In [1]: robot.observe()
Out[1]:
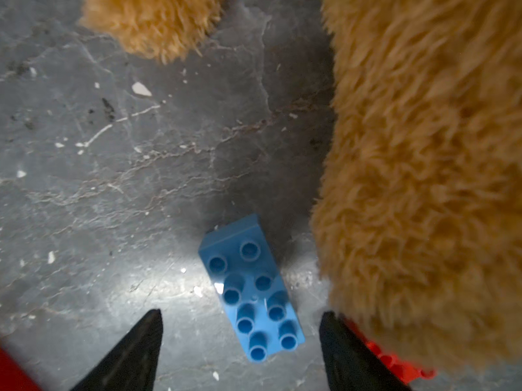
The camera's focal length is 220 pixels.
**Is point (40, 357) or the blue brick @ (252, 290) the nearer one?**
blue brick @ (252, 290)

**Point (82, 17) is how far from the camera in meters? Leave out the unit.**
0.095

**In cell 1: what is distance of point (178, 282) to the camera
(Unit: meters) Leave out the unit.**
0.123

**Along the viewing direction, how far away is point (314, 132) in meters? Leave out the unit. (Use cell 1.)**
0.112

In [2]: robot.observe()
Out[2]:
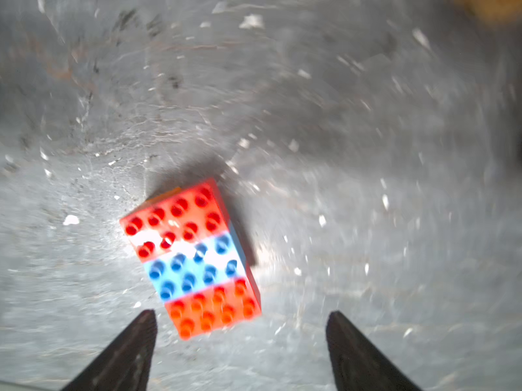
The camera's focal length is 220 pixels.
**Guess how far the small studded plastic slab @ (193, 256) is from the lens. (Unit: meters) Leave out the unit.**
0.141

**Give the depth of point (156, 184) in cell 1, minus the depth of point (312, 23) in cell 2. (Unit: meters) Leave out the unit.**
-0.035

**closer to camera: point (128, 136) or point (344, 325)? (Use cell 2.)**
point (344, 325)

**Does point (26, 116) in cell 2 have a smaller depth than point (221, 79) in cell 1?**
No.

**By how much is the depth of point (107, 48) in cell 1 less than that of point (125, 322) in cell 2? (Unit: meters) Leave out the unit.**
0.102

